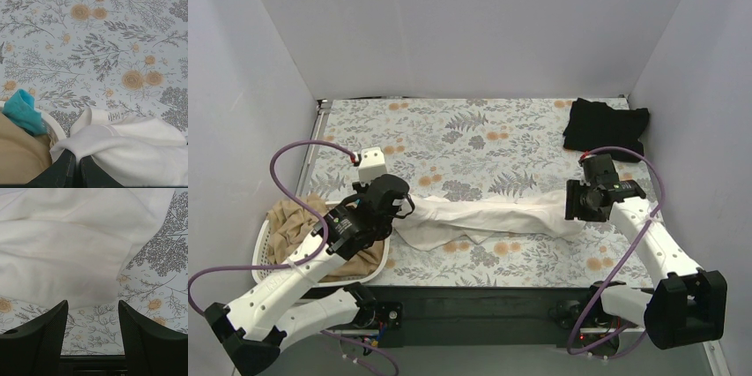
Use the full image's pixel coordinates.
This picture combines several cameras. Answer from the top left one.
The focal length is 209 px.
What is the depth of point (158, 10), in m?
0.427
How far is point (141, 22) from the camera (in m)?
0.421
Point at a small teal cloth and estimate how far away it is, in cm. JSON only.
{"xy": [23, 111], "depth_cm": 28.0}
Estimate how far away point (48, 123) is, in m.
0.293
